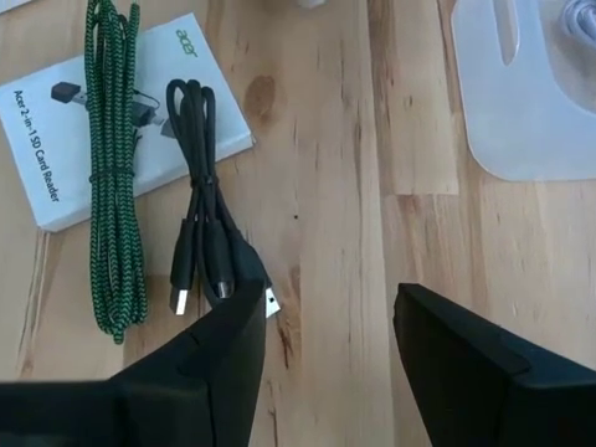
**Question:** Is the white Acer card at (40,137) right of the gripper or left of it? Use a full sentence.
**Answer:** To reach the white Acer card at (40,137), the hand has to go left.

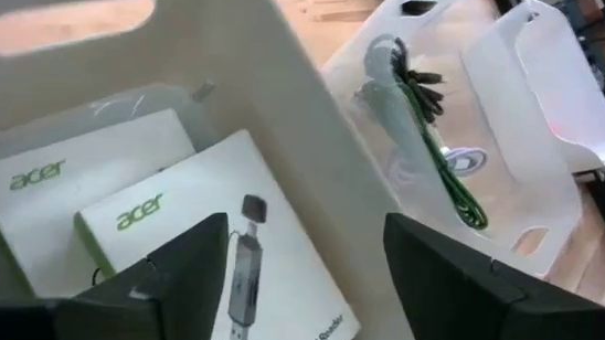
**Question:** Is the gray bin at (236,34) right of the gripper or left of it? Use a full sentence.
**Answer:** To reach the gray bin at (236,34), the hand has to go left.

